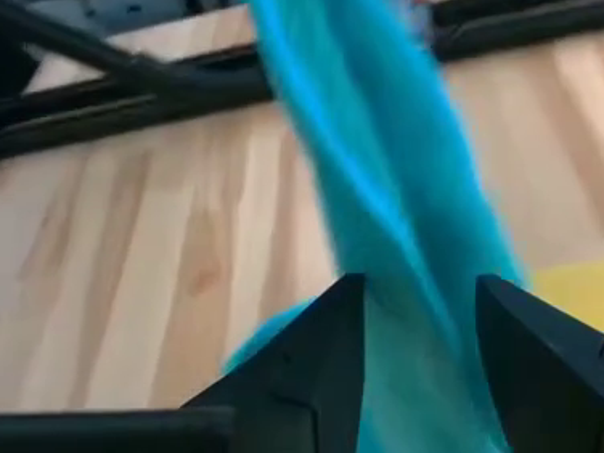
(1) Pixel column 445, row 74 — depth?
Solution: 43.1 centimeters
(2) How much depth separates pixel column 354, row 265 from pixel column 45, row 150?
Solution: 43.5 centimeters
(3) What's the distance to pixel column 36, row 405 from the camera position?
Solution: 35.5 centimeters
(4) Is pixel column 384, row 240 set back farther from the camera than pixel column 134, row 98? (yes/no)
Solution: No
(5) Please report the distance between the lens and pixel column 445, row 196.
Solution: 10.8 centimeters
